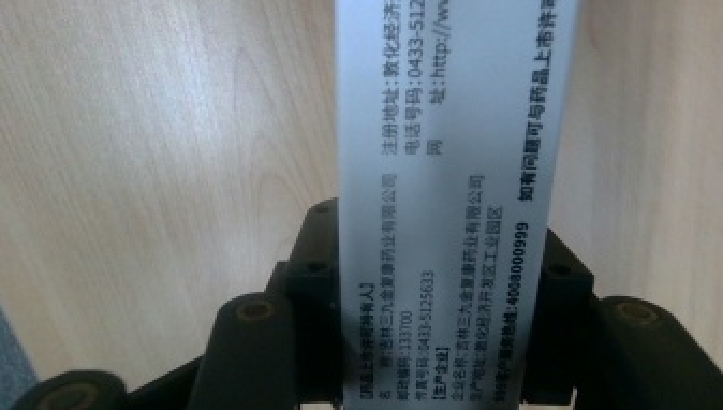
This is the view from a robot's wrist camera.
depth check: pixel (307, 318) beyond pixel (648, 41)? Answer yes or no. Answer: No.
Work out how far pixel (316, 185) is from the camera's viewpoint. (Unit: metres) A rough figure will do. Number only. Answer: 0.19
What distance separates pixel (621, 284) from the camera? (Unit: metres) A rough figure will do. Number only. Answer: 0.21
